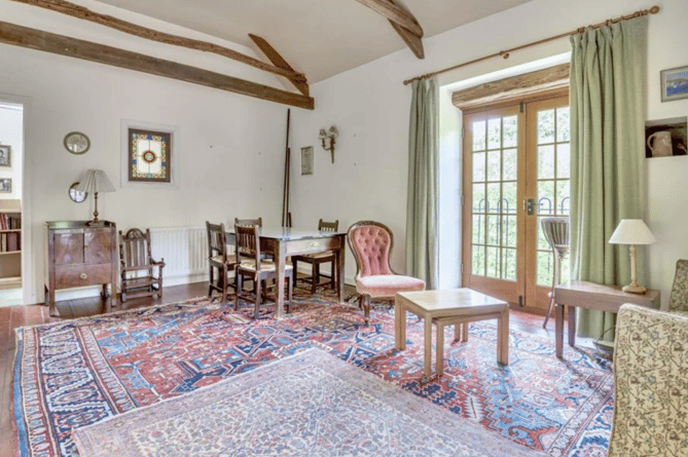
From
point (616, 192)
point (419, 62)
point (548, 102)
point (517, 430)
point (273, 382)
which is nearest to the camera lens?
point (517, 430)

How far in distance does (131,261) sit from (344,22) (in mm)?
3926

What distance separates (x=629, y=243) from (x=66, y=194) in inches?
220

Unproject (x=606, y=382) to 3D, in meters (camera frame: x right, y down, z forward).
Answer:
(1.67, 0.98, 2.50)

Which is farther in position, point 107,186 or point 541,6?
point 107,186

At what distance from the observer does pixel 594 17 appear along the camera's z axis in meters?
3.27

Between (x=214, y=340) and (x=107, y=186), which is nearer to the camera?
(x=214, y=340)

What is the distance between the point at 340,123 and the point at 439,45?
1.78 m

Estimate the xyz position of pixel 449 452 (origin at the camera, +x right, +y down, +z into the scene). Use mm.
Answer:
(478, 1012, 1769)

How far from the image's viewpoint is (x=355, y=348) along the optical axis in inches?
120

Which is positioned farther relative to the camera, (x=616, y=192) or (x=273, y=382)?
(x=616, y=192)

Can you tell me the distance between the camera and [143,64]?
4566 mm

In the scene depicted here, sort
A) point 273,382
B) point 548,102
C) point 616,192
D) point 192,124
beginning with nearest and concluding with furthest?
point 273,382
point 616,192
point 548,102
point 192,124

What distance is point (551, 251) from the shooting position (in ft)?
12.9

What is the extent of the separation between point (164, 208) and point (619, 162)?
5.13m

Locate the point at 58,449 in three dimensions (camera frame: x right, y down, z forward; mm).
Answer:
(-1295, 1002, 1775)

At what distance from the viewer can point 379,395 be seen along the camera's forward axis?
2.27m

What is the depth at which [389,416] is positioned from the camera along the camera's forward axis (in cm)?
206

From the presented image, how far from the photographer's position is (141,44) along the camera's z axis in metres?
5.05

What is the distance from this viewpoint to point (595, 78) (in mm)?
3133

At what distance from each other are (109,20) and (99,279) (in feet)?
9.95

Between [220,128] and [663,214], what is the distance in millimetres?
5337

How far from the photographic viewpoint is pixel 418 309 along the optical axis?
8.92 feet
